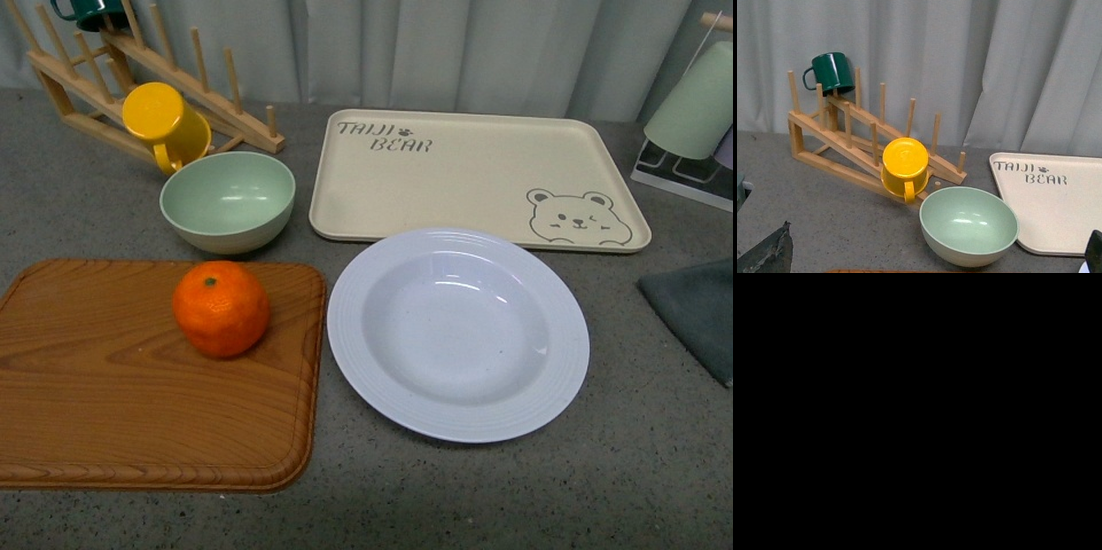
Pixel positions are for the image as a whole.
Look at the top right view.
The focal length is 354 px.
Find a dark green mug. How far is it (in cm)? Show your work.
Location: (832, 73)
Opposite edges: (824, 54), (830, 93)
Size in pixels = √((830 - 824)² + (93 - 54)²) = 39 px
Physical size ≈ 7.4 cm
Distance = focal length · physical size / size in pixels = 354 · 7.4 / 39 = 67.2 cm
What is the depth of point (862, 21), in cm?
64.9
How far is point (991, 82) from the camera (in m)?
0.676
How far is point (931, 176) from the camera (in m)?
0.672
